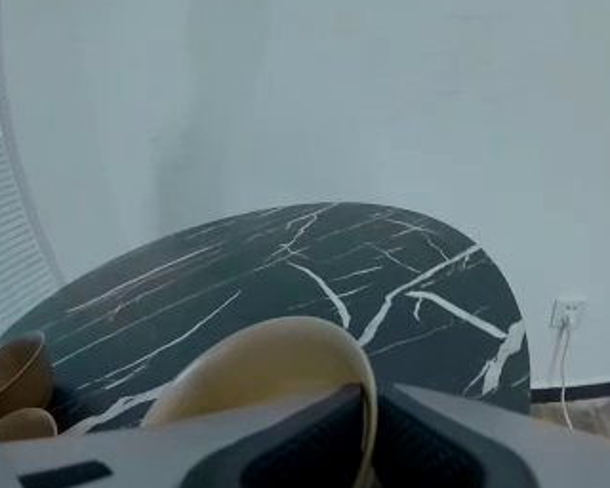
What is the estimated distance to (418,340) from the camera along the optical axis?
197 mm

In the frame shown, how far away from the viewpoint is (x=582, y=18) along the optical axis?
0.288 meters

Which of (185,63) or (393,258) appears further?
(185,63)

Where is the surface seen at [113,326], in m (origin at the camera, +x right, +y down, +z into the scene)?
(-0.251, 0.104, 0.347)

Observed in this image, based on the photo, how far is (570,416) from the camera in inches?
21.80

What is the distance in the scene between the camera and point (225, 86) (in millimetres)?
652

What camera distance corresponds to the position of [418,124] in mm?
513

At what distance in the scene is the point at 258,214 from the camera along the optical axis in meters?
0.708

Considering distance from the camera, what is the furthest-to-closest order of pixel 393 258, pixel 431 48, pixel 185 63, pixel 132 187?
pixel 132 187, pixel 185 63, pixel 431 48, pixel 393 258

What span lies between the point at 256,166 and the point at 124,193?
1.775 ft

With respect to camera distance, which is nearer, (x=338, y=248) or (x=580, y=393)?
(x=338, y=248)

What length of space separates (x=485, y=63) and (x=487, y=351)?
20.72 inches

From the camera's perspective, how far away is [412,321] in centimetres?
21.7

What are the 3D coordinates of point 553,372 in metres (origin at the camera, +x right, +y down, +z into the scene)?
(0.672, 0.368, 0.569)

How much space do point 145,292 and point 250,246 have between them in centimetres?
18.0

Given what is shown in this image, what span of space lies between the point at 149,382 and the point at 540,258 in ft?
2.318

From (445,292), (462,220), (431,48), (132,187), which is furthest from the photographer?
(132,187)

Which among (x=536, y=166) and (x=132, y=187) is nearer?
(x=536, y=166)

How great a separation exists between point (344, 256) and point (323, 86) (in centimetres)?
39.8

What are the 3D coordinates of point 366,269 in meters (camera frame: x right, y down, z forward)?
(0.069, 0.029, 0.319)

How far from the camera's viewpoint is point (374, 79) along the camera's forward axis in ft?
1.690

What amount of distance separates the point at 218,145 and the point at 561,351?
1052 mm

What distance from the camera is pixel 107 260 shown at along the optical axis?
3.064ft
